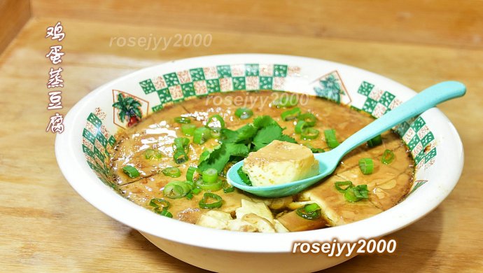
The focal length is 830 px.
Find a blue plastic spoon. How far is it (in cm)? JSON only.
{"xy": [355, 140], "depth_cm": 45.5}
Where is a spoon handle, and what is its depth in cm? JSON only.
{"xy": [404, 113], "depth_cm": 45.6}
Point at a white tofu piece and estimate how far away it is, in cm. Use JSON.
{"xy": [280, 164], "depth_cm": 41.0}
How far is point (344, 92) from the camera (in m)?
0.512
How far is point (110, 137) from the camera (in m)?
0.463
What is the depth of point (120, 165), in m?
0.446
